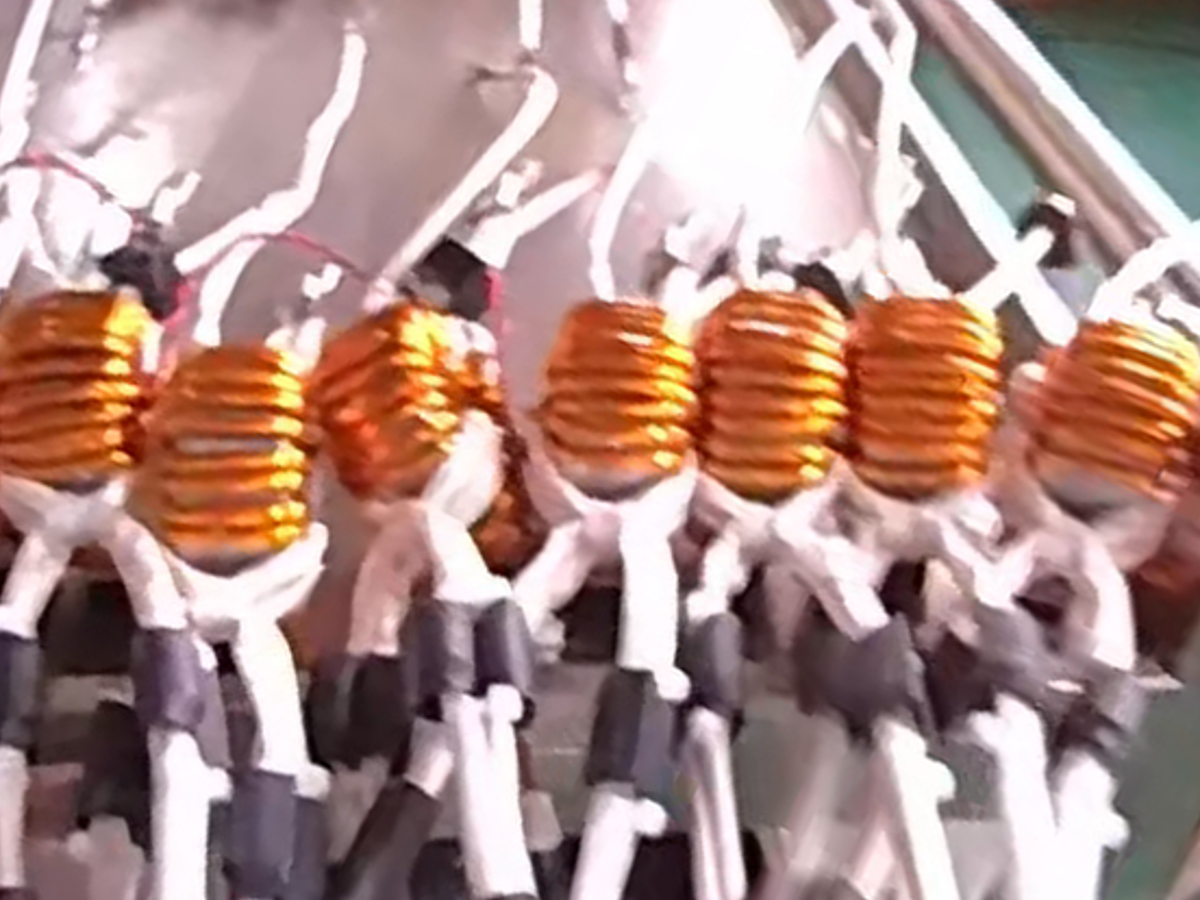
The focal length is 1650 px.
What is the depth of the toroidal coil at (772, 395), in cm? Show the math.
Edge pixels: (772, 286), (772, 507)
Physical size ≈ 6.5 cm
Apparent size = 507 - 286 = 221 px
Distance = focal length · physical size / apparent size = 1650 · 6.5 / 221 = 48.5 cm
